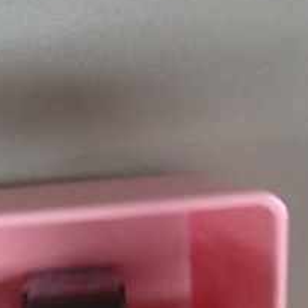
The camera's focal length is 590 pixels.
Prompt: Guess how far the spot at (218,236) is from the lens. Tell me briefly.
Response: I'd estimate 209 mm.

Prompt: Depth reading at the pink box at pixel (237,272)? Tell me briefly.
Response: Its depth is about 198 mm.

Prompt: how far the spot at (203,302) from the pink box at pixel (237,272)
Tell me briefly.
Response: They're about 37 mm apart.

